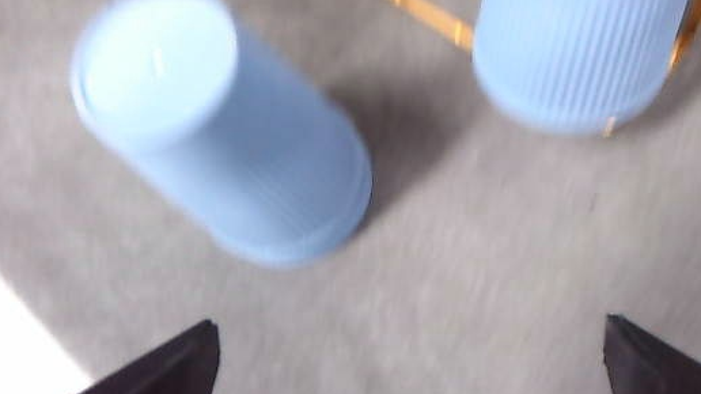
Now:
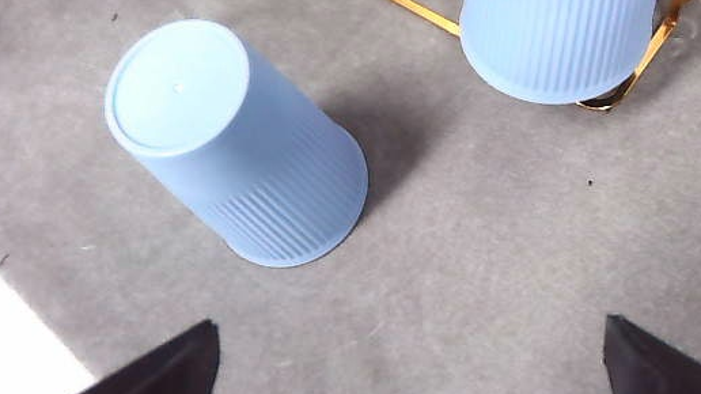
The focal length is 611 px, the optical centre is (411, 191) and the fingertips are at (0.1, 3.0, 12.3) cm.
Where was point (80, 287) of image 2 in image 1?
[70, 279]
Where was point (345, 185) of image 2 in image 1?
[346, 189]
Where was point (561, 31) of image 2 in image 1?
[580, 59]
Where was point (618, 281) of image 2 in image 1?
[619, 299]
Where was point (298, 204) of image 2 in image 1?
[294, 205]
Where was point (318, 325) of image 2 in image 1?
[312, 330]
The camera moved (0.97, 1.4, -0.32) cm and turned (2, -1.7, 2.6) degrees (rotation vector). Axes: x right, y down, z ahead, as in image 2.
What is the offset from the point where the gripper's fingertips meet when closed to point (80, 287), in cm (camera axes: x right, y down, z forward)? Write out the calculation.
Match in image 1: (70, 279)
Lens distortion: small
Without the rotation = (70, 279) rotated by (-2, 1.7, -2.6) degrees = (96, 314)
Disparity in y = 314 − 287 = 27 px
Pixels from centre = 314 − 191 = 123 px
Depth = (focal length × move down − pixels from centre × move ahead) ÷ disparity = (611 × 1.4 − 123 × (-0.32)) ÷ 27 = (855.4 − (-39.36)) ÷ 27 = 894.76 ÷ 27 = 33.1 cm
Right of the camera = (x − centre x) × depth ÷ focal length = (80 − 411) × 33.1 ÷ 611 = -17.9 cm
Down from the camera = (y − centre y) × depth ÷ focal length = (287 − 191) × 33.1 ÷ 611 = 5.2 cm
Offset = (right, down, depth) − fingertips = (-17.9, 5.2, 33.1) − (0.1, 3.0, 12.3) = (-18.0, 2.2, 20.8) cm
Would closing now pinch that exact spot? no
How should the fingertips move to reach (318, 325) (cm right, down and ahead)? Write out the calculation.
Match in image 1: (312, 330)
Lens distortion: small
Without the rotation = (312, 330) rotated by (-2, 1.7, -2.6) degrees = (337, 356)
Disparity in y = 356 − 325 = 31 px
Pixels from centre = 356 − 191 = 165 px
Depth = (focal length × move down − pixels from centre × move ahead) ÷ disparity = (611 × 1.4 − 165 × (-0.32)) ÷ 31 = (855.4 − (-52.8)) ÷ 31 = 908.2 ÷ 31 = 29.3 cm
Right of the camera = (x − centre x) × depth ÷ focal length = (318 − 411) × 29.3 ÷ 611 = -4.5 cm
Down from the camera = (y − centre y) × depth ÷ focal length = (325 − 191) × 29.3 ÷ 611 = 6.4 cm
Offset = (right, down, depth) − fingertips = (-4.5, 6.4, 29.3) − (0.1, 3.0, 12.3) = (-4.6, 3.4, 17.0) cm
Would closing now pinch that exact spot? no
